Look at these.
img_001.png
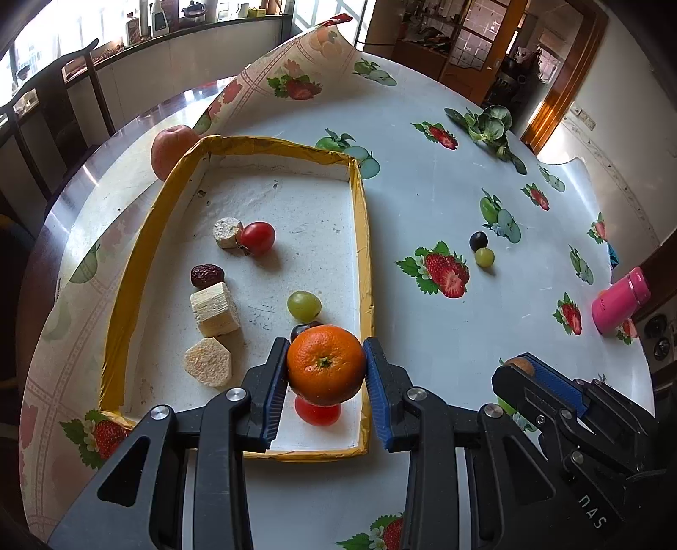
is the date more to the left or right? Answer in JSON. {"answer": "left"}
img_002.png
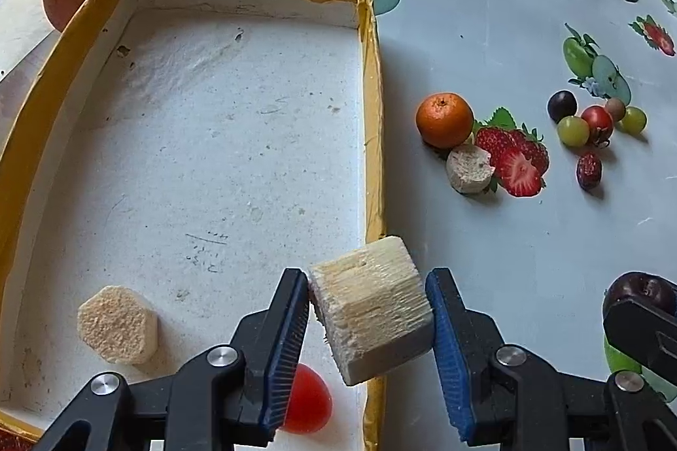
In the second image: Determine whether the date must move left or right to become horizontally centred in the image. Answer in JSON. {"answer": "left"}
